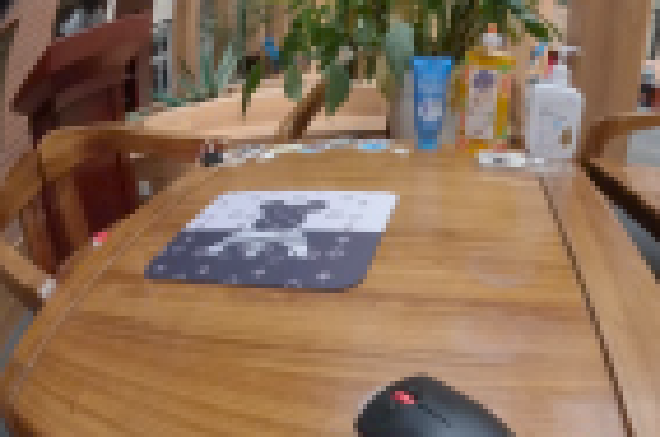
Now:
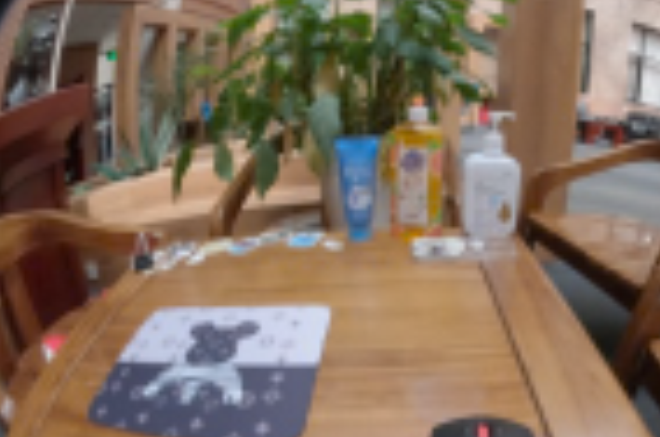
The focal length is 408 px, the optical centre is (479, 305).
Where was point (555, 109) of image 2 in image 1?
[622, 64]
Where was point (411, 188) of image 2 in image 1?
[480, 105]
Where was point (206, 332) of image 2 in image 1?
[276, 207]
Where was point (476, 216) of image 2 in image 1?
[539, 137]
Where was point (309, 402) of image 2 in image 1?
[371, 258]
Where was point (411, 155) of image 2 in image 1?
[482, 75]
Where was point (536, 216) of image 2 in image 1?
[596, 160]
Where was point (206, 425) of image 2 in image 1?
[269, 273]
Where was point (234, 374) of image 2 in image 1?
[301, 236]
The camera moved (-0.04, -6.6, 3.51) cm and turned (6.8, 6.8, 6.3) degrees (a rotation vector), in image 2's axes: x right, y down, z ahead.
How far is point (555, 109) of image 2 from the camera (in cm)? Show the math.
Match in image 1: (622, 64)
Lens distortion: too large to triangulate
Estimated depth ~ 157.5 cm
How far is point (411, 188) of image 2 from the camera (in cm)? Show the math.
Match in image 1: (480, 105)
Lens distortion: too large to triangulate
Estimated depth ~ 58.4 cm
